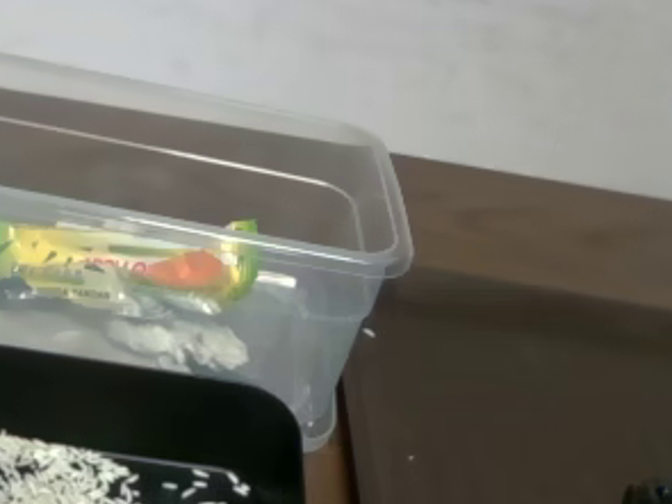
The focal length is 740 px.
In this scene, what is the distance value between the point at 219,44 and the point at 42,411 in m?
0.365

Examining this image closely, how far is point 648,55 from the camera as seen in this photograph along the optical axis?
63.6 centimetres

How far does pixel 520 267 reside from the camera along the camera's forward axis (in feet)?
1.739

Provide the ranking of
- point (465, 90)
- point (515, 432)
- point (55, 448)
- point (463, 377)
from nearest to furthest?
point (55, 448) < point (515, 432) < point (463, 377) < point (465, 90)

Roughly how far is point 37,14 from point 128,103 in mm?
230

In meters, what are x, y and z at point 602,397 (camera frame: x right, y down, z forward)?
(0.148, 0.081, 0.423)

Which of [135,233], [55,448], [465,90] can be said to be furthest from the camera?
[465,90]

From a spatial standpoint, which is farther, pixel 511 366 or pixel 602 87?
pixel 602 87

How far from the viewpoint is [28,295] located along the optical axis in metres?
0.287

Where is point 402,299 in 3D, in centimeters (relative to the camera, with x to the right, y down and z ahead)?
(3.9, 2.9, 44.8)

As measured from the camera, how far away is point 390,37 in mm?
592

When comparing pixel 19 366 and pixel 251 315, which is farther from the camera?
pixel 251 315

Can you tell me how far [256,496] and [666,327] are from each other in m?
0.322

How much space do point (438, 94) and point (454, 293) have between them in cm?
22.4

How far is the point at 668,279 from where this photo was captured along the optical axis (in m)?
0.577

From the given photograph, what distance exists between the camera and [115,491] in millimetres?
279

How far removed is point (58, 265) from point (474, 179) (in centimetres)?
43.4

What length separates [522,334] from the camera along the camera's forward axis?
0.456 m

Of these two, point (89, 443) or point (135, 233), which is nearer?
point (135, 233)

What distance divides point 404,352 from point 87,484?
0.622ft

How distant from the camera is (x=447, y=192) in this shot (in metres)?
0.604

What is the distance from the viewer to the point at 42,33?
0.546 m

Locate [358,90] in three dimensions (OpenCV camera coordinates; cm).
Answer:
(1.7, -13.2, 61.1)
